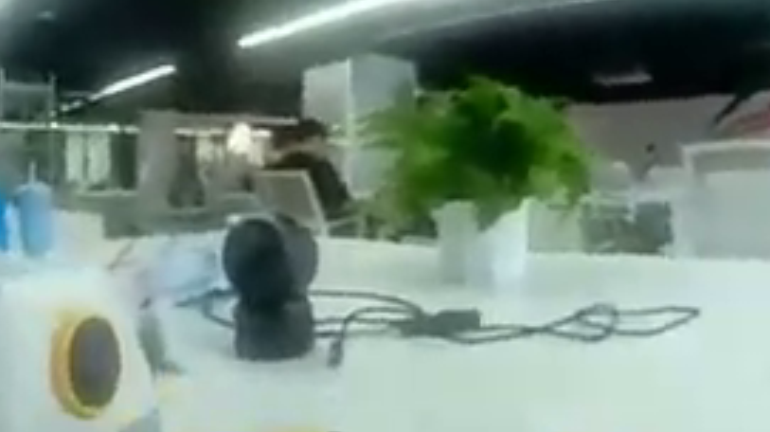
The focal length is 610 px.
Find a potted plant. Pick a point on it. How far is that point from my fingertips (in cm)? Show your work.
Where the fingertips would meet: at (512, 399), depth ≈ 12.8 cm
Potted plant: at (478, 152), depth ≈ 84.2 cm
Ahead = object depth - fingertip depth = 84.2 - 12.8 = 71.4 cm
Right of the fingertips ≈ 1.1 cm
Down from the fingertips ≈ -5.7 cm
Straight-line distance = √(ahead² + right² + down²) = √(71.4² + 1.1² + (-5.7)²) = 71.6 cm
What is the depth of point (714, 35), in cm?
497.5
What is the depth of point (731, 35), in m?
4.92
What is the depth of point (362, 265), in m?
1.12
